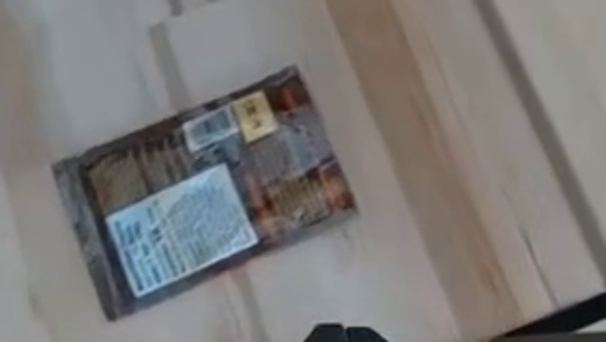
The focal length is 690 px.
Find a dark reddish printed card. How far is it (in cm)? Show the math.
Pixel: (218, 186)
Endpoints: (82, 243), (327, 144)
Size in the image = √((327 − 82)² + (243 − 144)²) = 264 px
Physical size ≈ 12.4 cm
Distance = focal length × physical size ÷ size in the image = 690 × 12.4 ÷ 264 = 32.4 cm
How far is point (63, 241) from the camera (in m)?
0.330
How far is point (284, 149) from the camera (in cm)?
31.7
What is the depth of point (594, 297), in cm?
32.0
